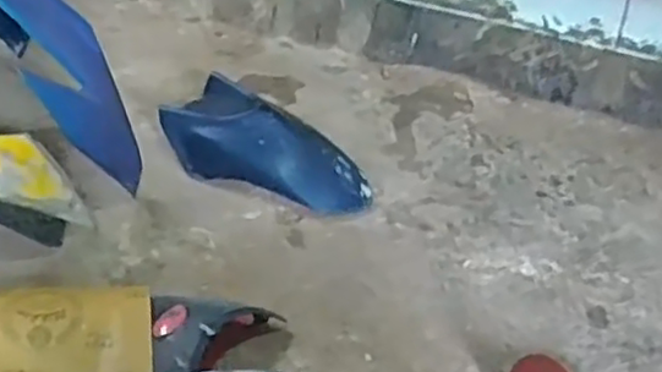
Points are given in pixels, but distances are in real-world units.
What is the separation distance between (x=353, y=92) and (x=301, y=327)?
0.514 metres

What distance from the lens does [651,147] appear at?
4.133ft

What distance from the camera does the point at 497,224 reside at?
3.630 feet

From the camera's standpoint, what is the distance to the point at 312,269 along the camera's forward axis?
100.1 centimetres

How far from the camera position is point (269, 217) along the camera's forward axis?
3.533 ft

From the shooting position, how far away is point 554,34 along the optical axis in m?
1.329

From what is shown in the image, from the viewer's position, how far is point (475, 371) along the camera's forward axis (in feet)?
2.966

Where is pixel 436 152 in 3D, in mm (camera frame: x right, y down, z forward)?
(153, -49, 1235)

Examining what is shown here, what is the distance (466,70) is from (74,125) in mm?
699

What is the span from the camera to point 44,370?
775 millimetres

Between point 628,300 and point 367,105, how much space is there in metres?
0.488

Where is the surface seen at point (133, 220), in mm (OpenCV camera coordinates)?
(-260, 46, 1033)

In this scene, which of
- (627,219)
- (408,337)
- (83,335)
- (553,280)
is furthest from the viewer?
(627,219)

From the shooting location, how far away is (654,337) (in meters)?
0.957

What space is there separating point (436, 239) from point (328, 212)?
0.478ft

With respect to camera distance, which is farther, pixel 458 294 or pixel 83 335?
pixel 458 294

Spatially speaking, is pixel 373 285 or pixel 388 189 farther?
pixel 388 189

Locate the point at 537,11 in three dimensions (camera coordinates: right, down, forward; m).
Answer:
(0.330, -0.281, 1.367)

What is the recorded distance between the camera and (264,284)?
0.964 m

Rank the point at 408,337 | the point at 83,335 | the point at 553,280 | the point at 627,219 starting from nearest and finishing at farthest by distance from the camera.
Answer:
1. the point at 83,335
2. the point at 408,337
3. the point at 553,280
4. the point at 627,219

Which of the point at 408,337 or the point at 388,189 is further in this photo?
the point at 388,189

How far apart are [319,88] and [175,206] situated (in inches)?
14.42

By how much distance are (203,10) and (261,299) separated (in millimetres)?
724
